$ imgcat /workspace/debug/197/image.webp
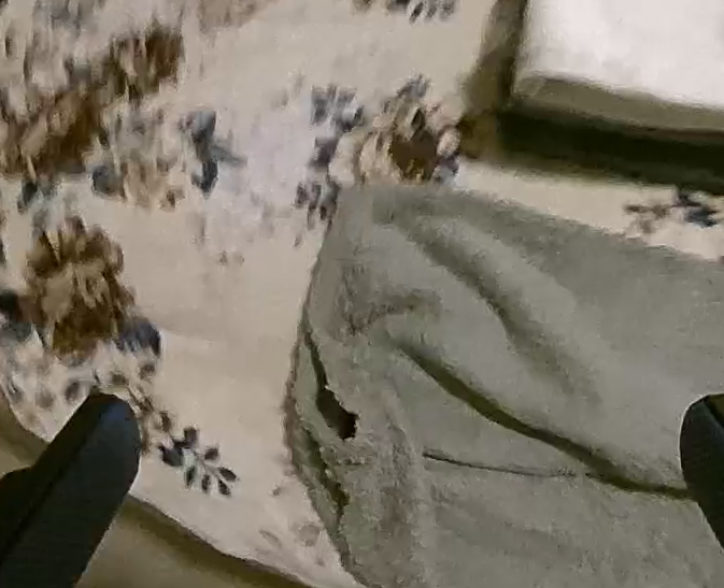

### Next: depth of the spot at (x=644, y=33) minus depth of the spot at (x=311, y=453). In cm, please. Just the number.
-8.8

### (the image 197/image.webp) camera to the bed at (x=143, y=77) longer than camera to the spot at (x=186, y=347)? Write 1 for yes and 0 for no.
1

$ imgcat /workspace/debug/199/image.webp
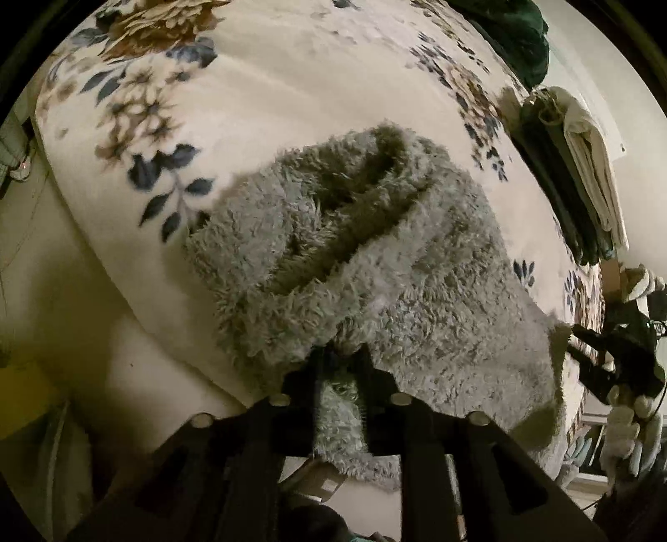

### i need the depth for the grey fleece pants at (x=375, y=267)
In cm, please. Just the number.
11.4

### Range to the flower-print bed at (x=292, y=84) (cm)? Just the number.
15.6

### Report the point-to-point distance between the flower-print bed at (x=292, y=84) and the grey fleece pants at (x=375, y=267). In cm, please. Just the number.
16.8

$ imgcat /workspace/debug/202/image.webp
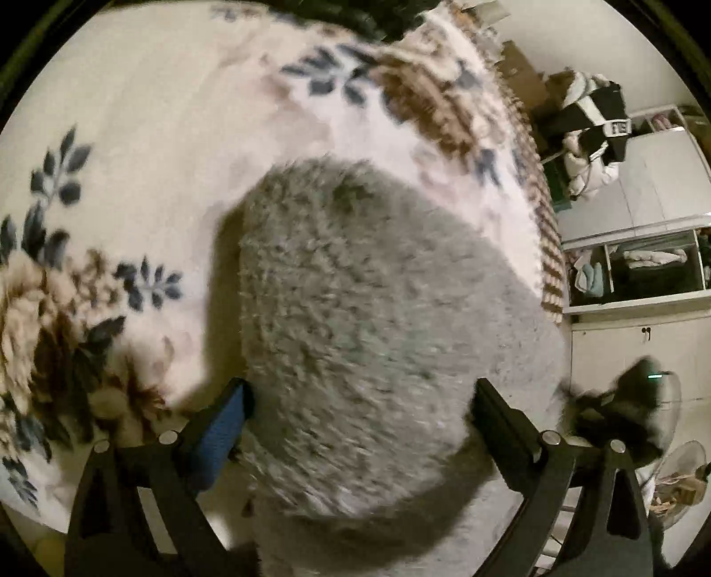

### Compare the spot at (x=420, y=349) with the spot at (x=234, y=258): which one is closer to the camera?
spot at (x=420, y=349)

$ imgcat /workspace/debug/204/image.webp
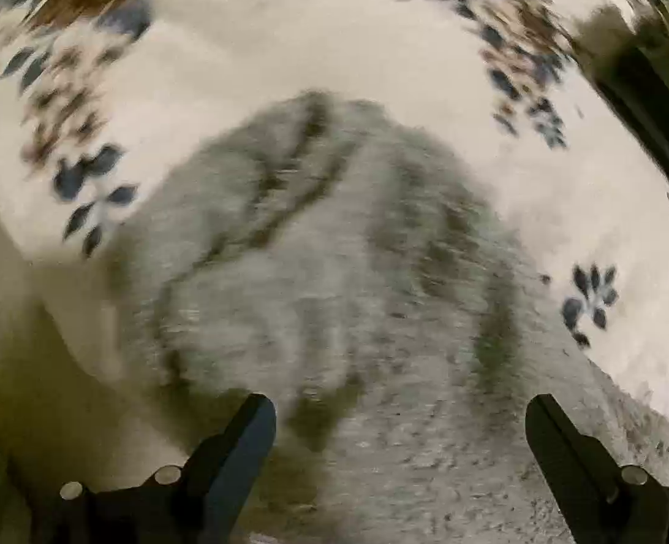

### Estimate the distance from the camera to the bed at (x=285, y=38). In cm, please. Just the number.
21.3

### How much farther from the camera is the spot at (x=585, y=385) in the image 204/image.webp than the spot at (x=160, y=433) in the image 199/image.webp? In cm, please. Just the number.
3.4

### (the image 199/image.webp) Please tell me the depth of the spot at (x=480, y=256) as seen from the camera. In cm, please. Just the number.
14.2

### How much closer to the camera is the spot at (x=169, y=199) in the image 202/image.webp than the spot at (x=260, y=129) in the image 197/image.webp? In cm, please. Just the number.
52.5

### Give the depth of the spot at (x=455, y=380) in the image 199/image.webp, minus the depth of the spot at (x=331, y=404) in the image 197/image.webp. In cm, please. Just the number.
-38.4

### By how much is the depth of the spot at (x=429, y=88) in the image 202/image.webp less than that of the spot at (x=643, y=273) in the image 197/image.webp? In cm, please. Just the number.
29.6

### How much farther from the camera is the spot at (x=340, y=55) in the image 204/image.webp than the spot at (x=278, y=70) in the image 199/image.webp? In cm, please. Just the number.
6.5

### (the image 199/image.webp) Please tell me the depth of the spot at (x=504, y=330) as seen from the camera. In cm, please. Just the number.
15.5

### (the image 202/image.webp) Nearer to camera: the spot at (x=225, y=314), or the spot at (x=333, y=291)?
spot at (x=333, y=291)

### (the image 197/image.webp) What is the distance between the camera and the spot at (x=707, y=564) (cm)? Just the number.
41.3

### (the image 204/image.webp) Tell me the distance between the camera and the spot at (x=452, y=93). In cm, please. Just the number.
22.6

